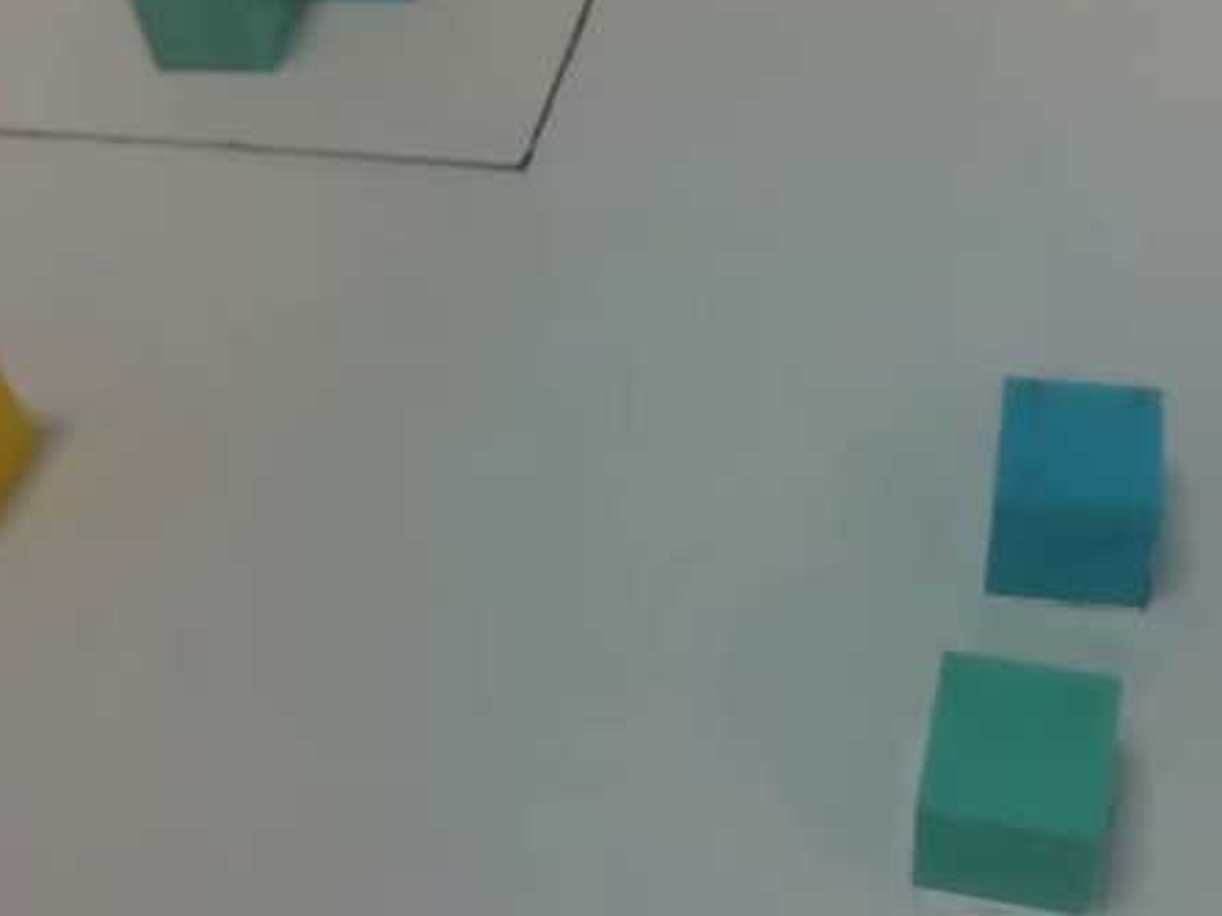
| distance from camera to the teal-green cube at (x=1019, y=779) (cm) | 35.9 |
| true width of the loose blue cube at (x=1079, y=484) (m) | 0.039 |
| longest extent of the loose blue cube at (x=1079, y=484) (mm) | 56 |
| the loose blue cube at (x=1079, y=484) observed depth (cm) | 40.5 |
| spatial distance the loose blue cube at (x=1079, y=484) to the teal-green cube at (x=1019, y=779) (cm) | 8.3 |
